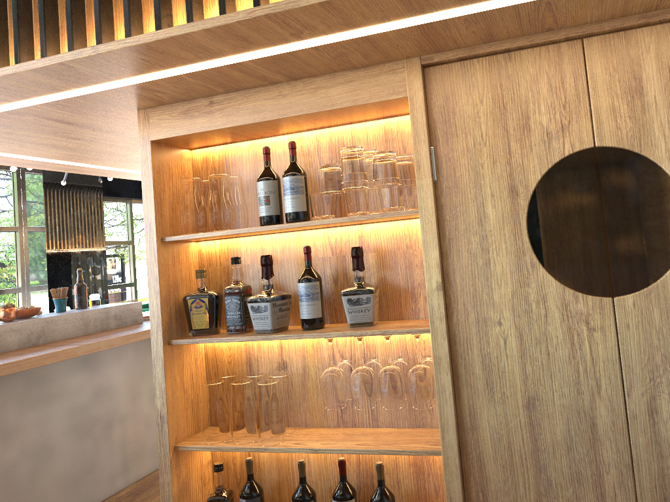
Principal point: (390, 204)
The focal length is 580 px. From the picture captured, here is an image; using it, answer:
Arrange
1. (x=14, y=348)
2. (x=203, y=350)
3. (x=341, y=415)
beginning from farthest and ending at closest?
1. (x=14, y=348)
2. (x=203, y=350)
3. (x=341, y=415)

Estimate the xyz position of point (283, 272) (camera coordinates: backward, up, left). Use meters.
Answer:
(-2.24, -0.26, 0.41)

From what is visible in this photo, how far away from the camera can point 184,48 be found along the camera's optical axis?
161cm

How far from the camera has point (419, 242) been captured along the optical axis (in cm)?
209

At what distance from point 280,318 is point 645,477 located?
1251mm

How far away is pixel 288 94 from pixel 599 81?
101cm

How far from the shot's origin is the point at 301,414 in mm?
2198

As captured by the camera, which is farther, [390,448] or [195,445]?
[195,445]

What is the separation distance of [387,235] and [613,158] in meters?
0.82

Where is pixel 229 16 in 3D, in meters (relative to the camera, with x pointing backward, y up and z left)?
(-1.47, 0.48, 0.41)

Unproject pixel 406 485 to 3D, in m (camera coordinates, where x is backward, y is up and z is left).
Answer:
(-2.06, -1.00, -0.06)

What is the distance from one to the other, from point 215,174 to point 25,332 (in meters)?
2.01

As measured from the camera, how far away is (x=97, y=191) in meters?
8.65

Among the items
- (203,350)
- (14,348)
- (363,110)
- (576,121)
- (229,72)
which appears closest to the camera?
(576,121)

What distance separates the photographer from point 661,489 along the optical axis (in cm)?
162

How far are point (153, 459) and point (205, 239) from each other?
2.64 metres

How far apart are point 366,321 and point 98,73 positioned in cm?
116

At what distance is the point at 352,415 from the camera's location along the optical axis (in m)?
2.13

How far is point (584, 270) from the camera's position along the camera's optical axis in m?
1.72

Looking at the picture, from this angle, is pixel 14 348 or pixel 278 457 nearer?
pixel 278 457

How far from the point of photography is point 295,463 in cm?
220

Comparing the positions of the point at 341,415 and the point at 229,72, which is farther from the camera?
the point at 341,415

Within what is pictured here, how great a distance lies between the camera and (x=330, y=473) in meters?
2.15
